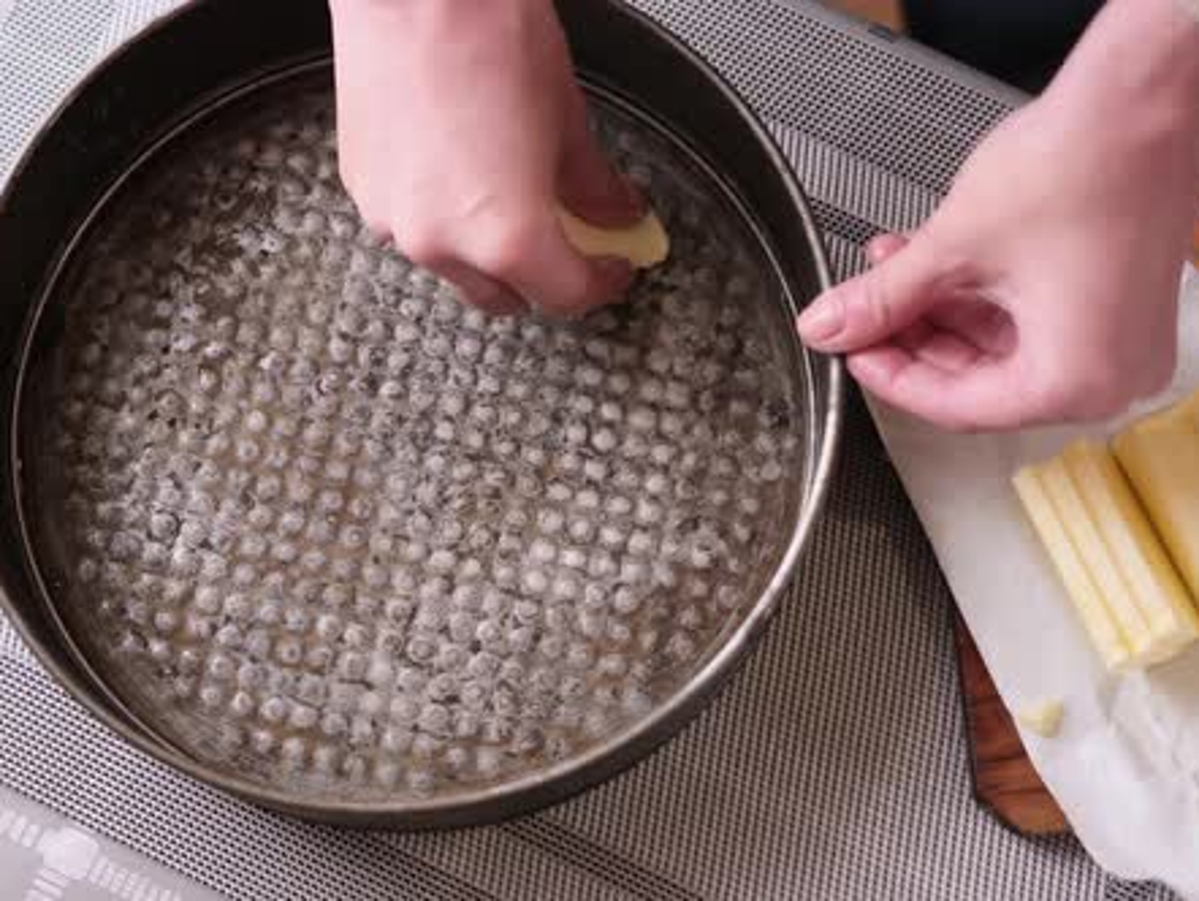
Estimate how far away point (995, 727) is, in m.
0.539
